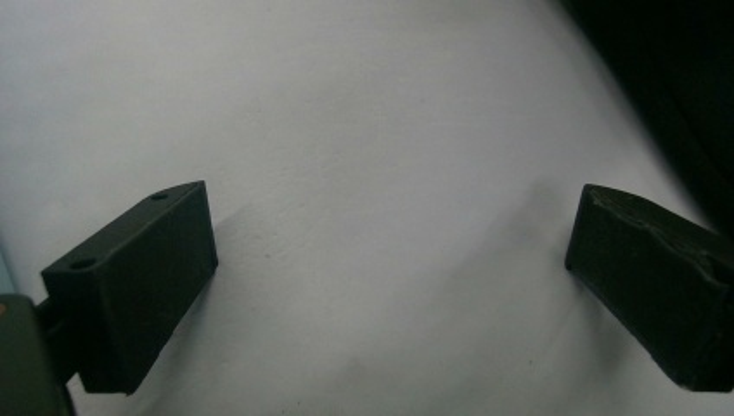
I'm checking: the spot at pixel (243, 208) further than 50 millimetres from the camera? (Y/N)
Y
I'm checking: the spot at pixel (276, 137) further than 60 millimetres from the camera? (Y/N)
Y
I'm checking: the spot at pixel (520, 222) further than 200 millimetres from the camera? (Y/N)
N
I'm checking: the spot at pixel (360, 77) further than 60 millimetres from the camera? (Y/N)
Y
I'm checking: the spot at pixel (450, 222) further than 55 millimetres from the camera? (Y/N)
Y
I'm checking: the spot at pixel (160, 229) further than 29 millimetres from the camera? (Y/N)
Y
